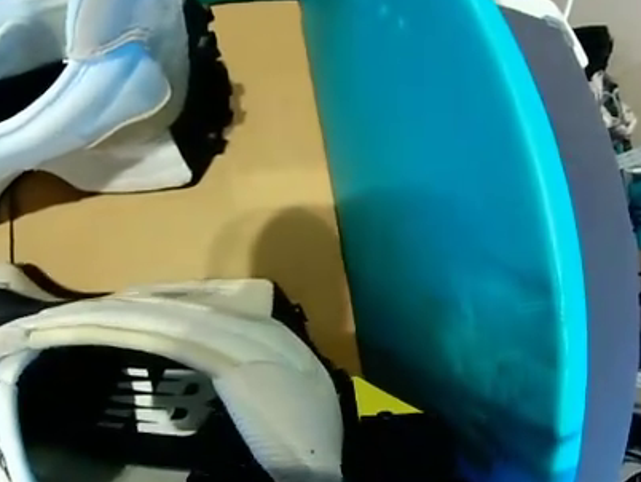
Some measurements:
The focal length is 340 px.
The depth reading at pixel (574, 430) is 44 mm.
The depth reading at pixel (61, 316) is 69 mm.
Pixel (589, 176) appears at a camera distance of 232 mm.
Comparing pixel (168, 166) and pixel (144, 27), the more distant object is pixel (168, 166).
